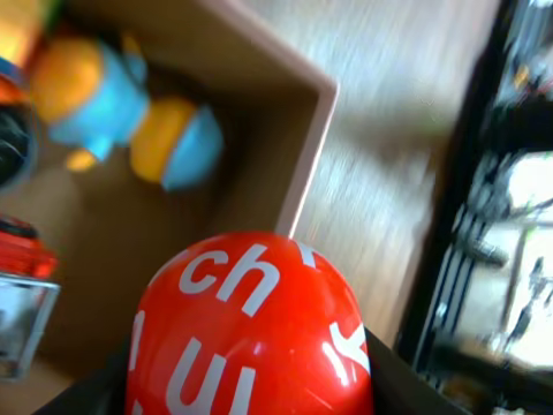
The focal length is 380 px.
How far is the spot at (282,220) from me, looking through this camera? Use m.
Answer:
0.177 m.
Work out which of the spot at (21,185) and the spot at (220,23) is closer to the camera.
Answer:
The spot at (220,23).
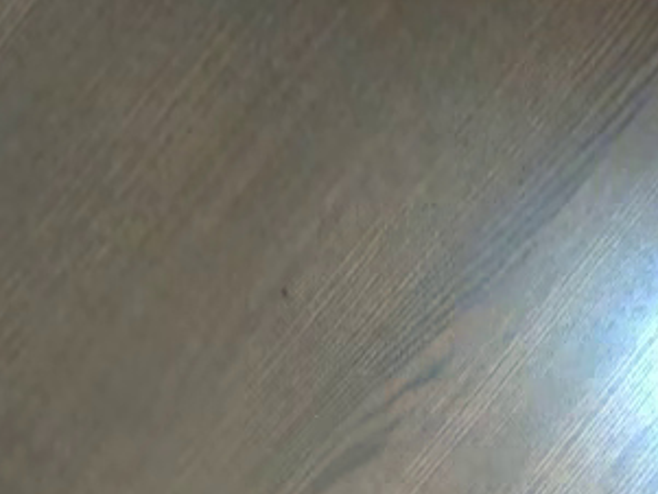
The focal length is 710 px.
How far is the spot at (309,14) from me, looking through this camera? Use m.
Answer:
0.355 m.
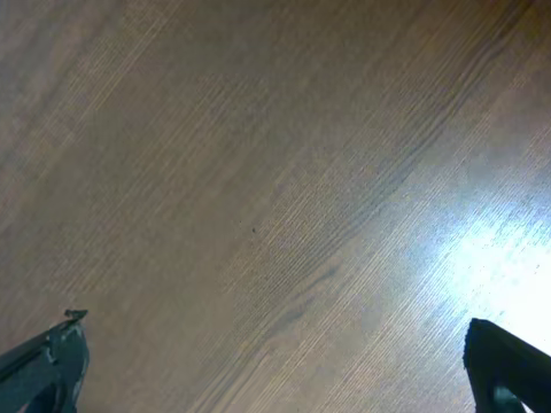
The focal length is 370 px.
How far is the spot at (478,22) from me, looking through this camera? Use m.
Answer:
0.362 m.
